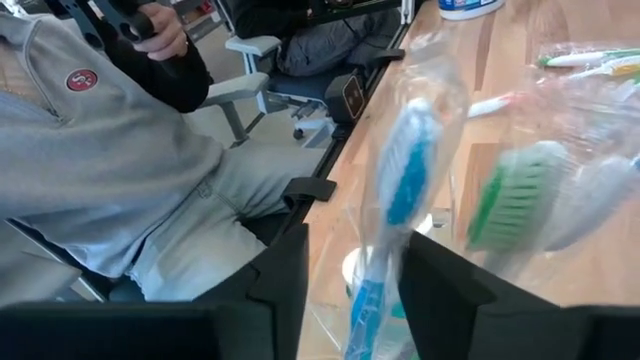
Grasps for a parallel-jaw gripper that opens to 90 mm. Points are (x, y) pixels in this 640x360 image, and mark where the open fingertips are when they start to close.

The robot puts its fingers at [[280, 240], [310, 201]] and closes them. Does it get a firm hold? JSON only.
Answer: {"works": false, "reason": "misses"}

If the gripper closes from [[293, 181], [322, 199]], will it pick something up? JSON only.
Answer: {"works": false, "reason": "slips"}

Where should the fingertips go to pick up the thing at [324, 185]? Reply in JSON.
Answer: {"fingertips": [[301, 206], [317, 175]]}

